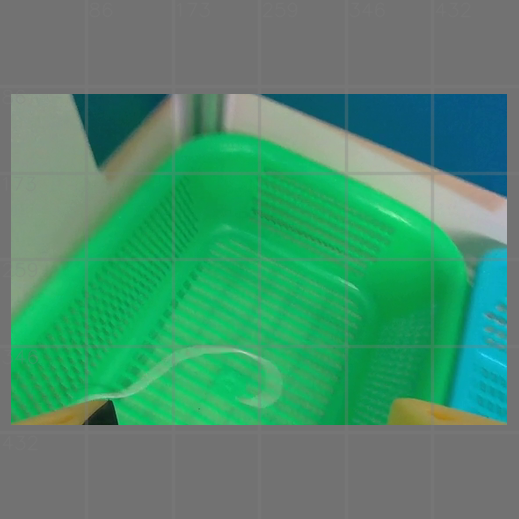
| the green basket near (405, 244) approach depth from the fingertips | 0.220 meters |
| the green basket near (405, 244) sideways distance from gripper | 0.136 meters right |
